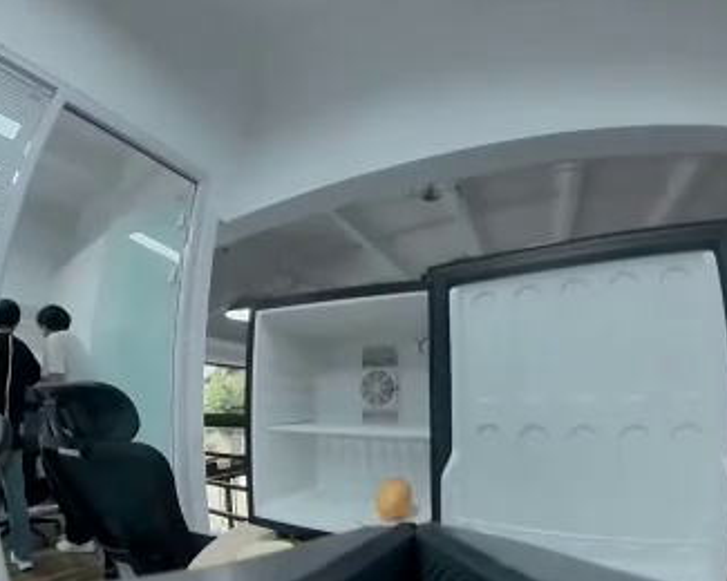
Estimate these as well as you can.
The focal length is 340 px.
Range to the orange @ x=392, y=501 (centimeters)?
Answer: Around 49.0 cm.
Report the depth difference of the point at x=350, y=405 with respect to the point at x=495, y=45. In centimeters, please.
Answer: -87.2 cm, approximately.
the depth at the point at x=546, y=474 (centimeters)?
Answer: Somewhere near 30.4 cm.
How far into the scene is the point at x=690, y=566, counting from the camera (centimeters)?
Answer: Estimated at 16.6 cm.
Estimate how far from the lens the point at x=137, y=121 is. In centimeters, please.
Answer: 160.7 cm, roughly.
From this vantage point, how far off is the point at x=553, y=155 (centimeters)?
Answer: Somewhere near 137.4 cm.
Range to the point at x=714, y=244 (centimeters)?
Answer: It's about 24.6 cm away.
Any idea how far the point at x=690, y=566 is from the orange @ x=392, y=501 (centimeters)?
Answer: It comes to 43.5 cm.
